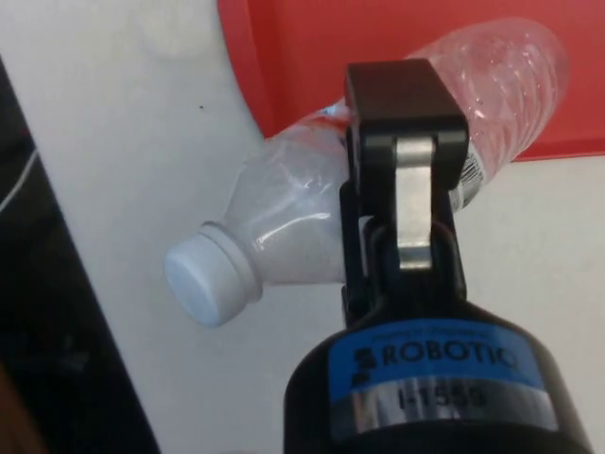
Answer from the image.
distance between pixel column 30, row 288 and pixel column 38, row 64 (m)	1.24
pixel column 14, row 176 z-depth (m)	1.51
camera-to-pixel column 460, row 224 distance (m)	0.50
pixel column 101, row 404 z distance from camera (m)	1.73
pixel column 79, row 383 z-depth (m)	1.69
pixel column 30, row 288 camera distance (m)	1.57
